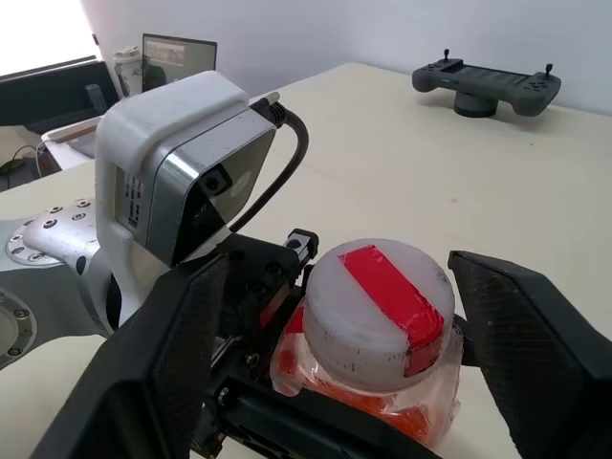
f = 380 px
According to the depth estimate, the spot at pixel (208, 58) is 89.7cm from the camera.
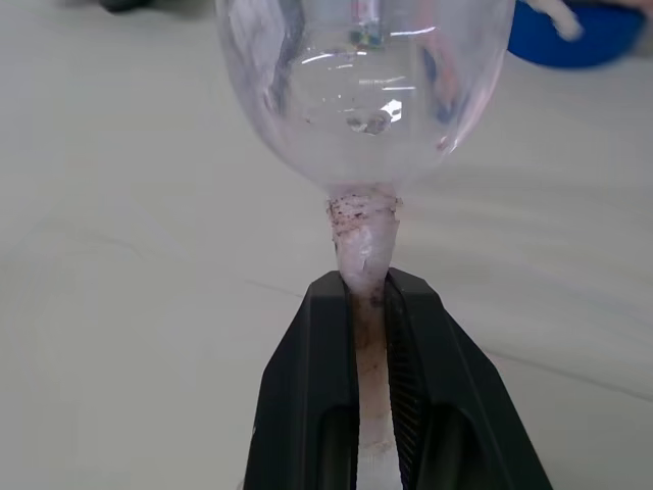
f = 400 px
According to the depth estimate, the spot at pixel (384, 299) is 8.9cm from the camera.
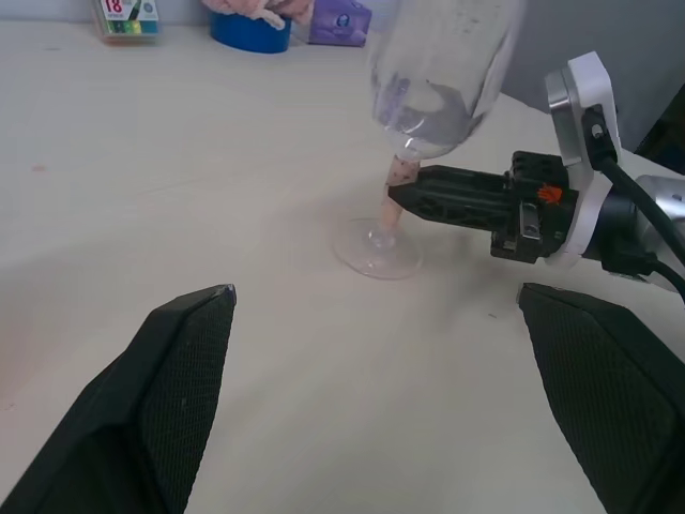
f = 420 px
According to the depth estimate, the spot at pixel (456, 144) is 22.0cm from the camera.
